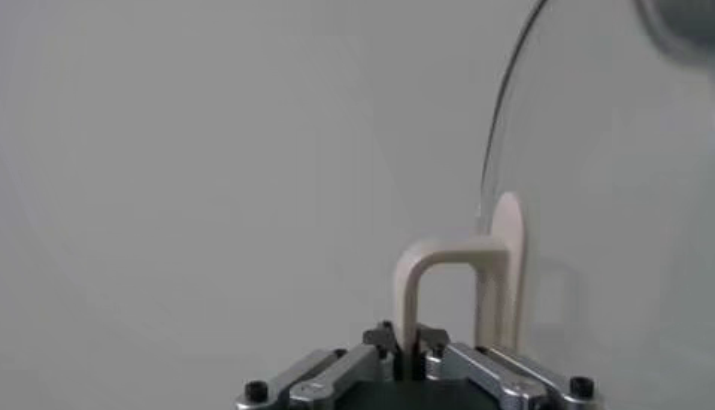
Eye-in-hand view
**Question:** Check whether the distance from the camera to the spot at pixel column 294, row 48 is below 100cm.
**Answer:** yes

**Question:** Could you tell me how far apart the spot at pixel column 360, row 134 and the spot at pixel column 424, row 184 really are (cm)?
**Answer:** I get 9.9cm.

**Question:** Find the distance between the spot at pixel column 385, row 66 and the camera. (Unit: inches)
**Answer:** The depth is 23.0in.

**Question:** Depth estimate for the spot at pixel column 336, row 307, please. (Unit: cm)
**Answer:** Estimated at 65.8cm.

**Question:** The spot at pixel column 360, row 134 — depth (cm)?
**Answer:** 60.6cm or so.

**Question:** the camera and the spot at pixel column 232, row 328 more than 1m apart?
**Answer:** no

